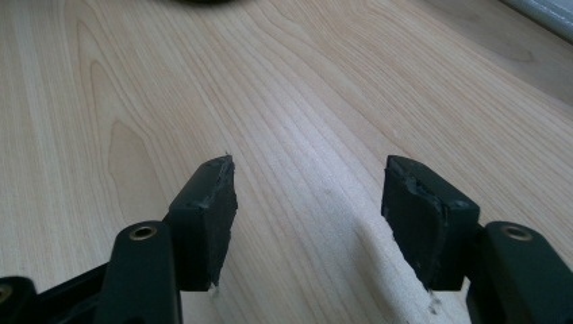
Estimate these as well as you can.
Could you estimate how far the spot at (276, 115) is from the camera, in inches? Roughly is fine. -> It's roughly 6 inches from the lens.
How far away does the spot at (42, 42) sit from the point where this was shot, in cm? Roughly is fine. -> That's 21 centimeters.
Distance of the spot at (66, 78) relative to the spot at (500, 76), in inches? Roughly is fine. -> Approximately 11 inches.
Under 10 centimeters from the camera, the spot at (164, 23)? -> No
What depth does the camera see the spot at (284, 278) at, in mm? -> The spot at (284, 278) sits about 127 millimeters away.
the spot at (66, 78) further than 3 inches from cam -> Yes
